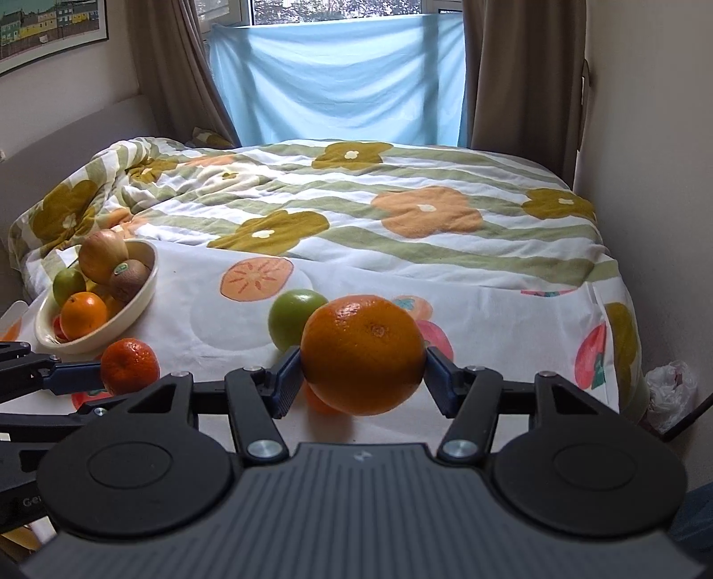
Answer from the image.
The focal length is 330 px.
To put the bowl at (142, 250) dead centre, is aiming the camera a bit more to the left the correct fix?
yes
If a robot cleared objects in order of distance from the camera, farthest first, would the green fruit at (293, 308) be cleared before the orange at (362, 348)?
yes
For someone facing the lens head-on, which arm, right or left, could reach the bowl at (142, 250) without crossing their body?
right
